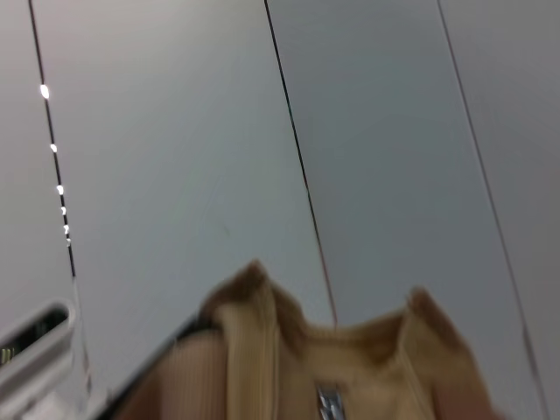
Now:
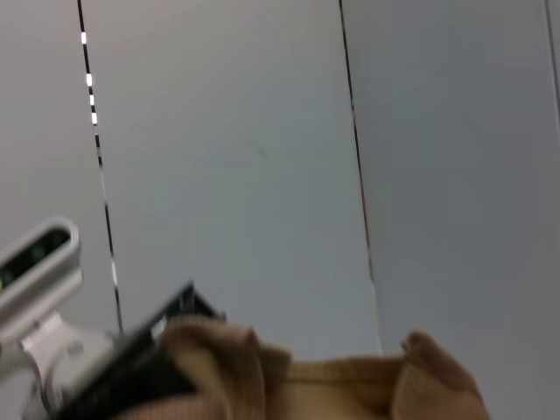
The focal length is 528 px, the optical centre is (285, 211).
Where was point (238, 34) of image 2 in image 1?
[197, 137]
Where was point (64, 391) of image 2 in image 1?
out of view
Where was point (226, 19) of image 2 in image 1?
[185, 125]
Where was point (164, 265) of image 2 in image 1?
[139, 361]
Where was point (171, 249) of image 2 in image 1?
[146, 344]
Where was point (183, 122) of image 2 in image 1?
[151, 219]
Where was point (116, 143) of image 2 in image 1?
[88, 244]
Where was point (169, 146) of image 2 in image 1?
[139, 243]
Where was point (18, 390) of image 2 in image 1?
out of view
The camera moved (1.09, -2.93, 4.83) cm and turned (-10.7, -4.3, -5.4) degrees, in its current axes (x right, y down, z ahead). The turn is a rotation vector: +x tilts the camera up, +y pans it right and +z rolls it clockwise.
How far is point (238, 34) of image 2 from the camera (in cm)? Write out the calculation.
In image 1: (197, 137)
Lens distortion: small
Corrected for the turn = (197, 137) rotated by (10.7, 4.3, 5.4) degrees = (247, 27)
Parallax in x = 247 - 238 = 9 px, too small to triangulate
Estimated depth ≈ 83.0 cm
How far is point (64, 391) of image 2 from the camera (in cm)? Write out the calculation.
In image 1: out of view, so can't triangulate
Estimated depth ≈ 27.4 cm
